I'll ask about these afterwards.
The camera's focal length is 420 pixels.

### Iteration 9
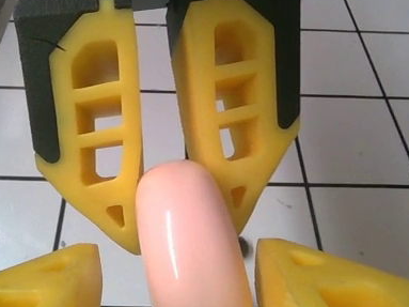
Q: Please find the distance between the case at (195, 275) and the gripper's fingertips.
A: About 1.5 cm

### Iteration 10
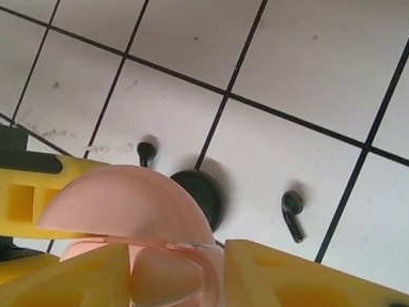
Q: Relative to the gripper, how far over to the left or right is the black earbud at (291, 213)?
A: 7.7 cm to the right
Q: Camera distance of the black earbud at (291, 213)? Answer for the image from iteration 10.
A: About 26.9 cm
